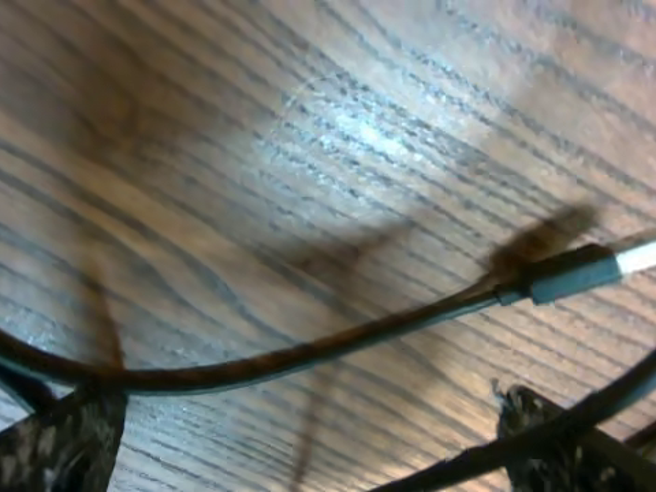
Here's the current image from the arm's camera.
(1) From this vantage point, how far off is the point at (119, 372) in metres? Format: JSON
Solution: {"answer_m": 0.096}
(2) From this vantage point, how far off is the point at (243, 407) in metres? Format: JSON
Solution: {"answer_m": 0.106}
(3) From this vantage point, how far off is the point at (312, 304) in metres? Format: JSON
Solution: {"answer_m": 0.101}
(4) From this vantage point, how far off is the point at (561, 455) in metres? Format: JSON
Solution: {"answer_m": 0.074}
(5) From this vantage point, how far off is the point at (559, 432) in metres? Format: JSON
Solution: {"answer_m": 0.074}
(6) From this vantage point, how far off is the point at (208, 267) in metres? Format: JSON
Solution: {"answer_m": 0.093}
